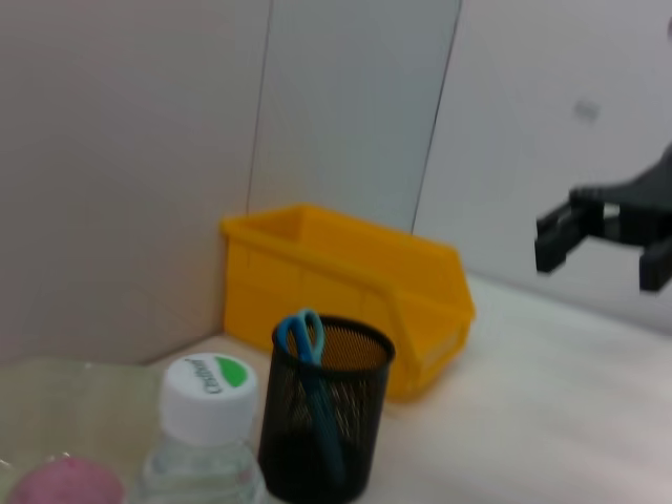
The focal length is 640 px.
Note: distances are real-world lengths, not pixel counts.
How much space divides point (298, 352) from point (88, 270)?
0.579 ft

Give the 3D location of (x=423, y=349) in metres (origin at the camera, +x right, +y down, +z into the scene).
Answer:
(0.079, 0.079, 0.535)

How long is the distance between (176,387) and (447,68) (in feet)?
2.630

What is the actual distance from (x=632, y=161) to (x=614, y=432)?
398 mm

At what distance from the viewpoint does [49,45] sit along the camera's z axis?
1.344 ft

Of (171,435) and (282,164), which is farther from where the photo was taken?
(282,164)

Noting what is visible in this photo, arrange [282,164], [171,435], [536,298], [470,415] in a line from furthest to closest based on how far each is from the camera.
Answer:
[536,298] → [282,164] → [470,415] → [171,435]

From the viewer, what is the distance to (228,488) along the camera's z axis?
0.694 feet

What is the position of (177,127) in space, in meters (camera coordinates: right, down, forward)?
(-0.122, -0.103, 0.521)

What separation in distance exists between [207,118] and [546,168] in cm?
51.6

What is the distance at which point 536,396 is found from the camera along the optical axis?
610 mm

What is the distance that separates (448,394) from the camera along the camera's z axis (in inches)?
23.20

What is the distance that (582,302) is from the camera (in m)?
0.883

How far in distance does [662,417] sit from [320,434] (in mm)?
378

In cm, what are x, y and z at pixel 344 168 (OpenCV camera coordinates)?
(1.9, -10.4, 76.7)

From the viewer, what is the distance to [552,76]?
849 mm

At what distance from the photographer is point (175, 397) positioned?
207 mm

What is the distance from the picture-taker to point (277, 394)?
0.411m

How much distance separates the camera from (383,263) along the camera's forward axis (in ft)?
2.162

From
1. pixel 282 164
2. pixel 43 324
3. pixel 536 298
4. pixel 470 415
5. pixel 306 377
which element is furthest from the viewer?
pixel 536 298

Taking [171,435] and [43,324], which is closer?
[171,435]

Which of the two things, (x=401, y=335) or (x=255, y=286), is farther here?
(x=255, y=286)

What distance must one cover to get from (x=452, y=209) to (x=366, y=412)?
586 mm
